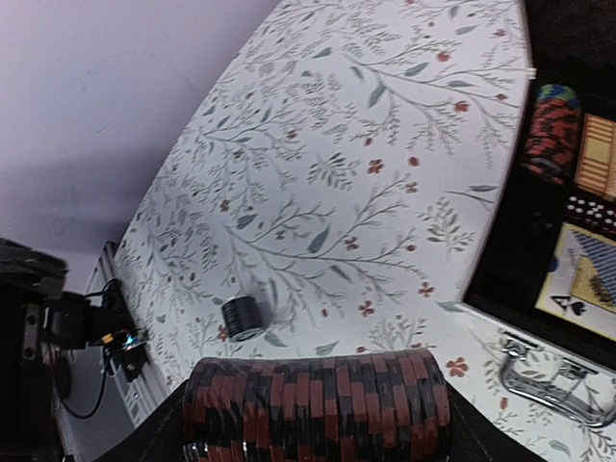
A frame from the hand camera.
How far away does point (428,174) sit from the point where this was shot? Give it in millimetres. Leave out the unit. 280
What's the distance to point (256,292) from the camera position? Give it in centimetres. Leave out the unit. 34.9
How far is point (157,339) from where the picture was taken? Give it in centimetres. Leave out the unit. 42.7
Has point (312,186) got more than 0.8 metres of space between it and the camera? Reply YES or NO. NO.
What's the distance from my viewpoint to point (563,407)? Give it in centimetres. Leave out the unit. 16.2
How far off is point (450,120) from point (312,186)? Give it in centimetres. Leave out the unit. 15.9
